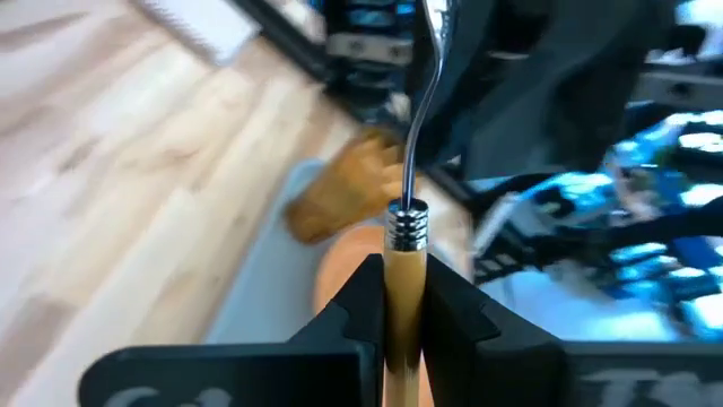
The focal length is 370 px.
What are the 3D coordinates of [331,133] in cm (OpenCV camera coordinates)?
(-5.5, -12.1, 60.0)

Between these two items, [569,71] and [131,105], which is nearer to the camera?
[569,71]

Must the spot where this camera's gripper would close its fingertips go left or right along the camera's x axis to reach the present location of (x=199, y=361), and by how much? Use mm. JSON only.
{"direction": "left", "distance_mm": 26}

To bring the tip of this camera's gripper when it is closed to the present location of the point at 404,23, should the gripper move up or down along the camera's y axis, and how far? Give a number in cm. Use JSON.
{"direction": "up", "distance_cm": 10.5}

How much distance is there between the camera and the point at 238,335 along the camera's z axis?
35.6 cm

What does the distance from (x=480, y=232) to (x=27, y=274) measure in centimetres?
68.1

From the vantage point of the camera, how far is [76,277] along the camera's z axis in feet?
0.96

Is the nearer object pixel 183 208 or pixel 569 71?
pixel 569 71

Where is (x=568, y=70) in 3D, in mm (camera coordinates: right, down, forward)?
(60, -40, 107)

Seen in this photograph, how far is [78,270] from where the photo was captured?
11.60 inches

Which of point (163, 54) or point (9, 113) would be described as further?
point (163, 54)

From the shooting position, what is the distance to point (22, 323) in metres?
0.26

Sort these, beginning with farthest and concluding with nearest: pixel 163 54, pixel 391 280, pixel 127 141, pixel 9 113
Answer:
pixel 163 54 → pixel 127 141 → pixel 9 113 → pixel 391 280

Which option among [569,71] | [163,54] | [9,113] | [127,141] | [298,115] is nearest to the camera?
[569,71]

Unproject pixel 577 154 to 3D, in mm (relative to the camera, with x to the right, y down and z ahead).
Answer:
(72, -18, 122)

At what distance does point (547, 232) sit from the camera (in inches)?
35.07

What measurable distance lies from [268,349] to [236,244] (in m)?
0.39

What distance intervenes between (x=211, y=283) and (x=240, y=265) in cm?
3.7

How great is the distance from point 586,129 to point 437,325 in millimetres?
84

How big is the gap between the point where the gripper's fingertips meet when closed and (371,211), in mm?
292

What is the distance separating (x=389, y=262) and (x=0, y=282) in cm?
32.4

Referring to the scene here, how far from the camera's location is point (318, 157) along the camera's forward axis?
0.55 meters

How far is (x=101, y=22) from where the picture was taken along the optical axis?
407 mm

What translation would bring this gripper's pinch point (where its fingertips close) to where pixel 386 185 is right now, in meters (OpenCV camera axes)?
(0.012, -0.041, 0.255)

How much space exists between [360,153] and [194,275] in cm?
20.2

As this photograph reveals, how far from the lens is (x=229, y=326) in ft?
1.16

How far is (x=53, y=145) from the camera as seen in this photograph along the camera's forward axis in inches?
12.71
